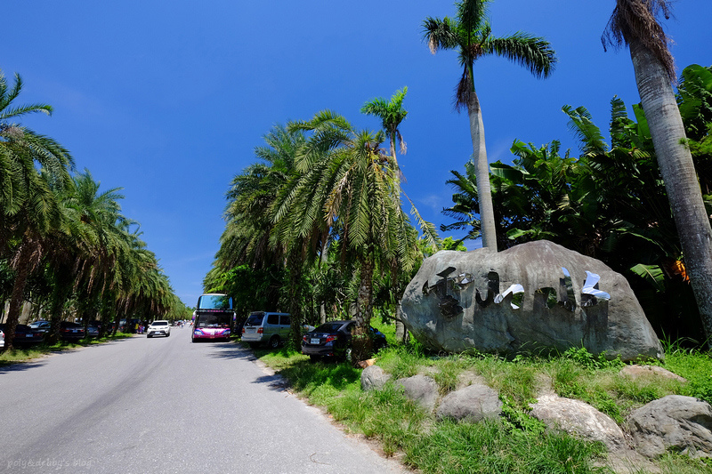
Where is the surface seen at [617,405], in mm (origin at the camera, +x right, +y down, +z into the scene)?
(3642, 2358, 4832)

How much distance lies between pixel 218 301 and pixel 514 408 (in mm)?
26196

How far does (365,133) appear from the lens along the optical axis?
1016cm

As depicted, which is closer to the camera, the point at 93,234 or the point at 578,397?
the point at 578,397

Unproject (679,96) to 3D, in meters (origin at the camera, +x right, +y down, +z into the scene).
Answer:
(9.73, -4.23, 10.42)

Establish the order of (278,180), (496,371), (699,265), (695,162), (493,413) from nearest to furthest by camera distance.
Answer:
1. (493,413)
2. (496,371)
3. (699,265)
4. (695,162)
5. (278,180)

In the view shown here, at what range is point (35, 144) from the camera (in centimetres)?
1302

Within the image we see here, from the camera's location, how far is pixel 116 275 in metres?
24.4

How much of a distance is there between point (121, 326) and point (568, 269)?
220ft

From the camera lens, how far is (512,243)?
51.0 feet

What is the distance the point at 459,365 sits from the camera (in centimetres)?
695

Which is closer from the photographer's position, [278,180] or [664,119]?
[664,119]

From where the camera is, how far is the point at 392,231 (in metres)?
9.79

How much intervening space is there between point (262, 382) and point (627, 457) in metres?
8.74

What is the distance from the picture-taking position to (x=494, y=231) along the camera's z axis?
1072 cm

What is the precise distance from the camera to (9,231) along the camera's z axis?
13.8 metres

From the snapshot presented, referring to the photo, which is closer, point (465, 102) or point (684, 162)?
point (684, 162)

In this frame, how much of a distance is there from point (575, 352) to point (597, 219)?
23.4 feet

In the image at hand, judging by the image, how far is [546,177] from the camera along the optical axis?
13328mm

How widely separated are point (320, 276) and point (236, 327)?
18.3m

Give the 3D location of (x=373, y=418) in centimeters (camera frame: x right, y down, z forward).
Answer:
(29, 307, 586)

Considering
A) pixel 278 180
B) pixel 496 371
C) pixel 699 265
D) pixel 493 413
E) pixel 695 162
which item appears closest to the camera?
pixel 493 413

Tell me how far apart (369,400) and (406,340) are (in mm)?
7448
